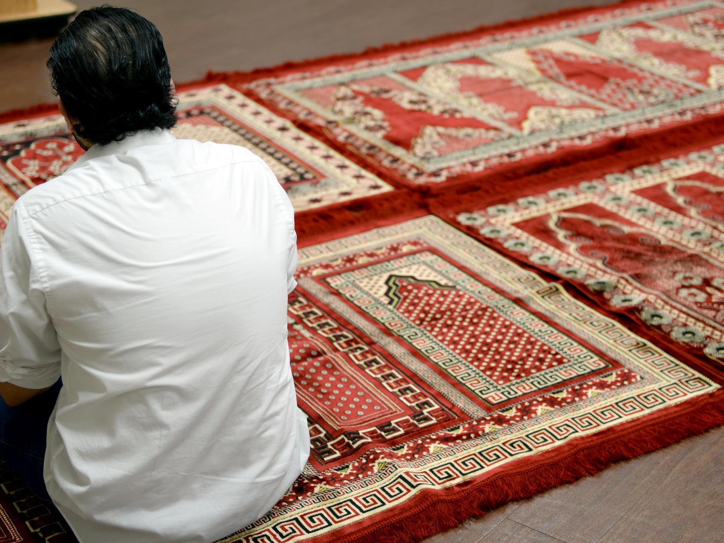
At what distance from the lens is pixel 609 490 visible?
6.52 feet

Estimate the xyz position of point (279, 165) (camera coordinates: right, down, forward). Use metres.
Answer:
(-0.31, -0.40, 3.44)

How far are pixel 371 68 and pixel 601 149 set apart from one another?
4.21 ft

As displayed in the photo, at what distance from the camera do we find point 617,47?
185 inches

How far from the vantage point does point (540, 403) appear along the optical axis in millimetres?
2228

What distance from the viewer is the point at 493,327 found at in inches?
100

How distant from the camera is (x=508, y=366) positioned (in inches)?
93.6

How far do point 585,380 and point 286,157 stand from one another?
1.63 m

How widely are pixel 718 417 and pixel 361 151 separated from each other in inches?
72.1

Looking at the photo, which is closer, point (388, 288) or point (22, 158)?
point (388, 288)

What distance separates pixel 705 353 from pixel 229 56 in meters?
2.89

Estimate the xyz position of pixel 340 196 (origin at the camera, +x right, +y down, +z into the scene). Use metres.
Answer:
(-0.07, -0.26, 3.23)

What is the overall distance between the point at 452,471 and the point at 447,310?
697 mm

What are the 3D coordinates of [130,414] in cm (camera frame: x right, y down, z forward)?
(-38, 24, 152)

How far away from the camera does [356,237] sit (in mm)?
2991

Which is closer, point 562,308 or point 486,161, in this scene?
point 562,308

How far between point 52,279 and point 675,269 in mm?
2030

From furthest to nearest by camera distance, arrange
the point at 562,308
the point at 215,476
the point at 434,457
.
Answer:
the point at 562,308, the point at 434,457, the point at 215,476

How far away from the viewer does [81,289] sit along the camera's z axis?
143 cm

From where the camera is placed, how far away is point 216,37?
4.74 m

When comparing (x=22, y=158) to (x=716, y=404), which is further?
(x=22, y=158)

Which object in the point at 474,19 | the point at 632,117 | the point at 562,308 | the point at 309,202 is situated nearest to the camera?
the point at 562,308

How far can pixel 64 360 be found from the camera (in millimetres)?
1534
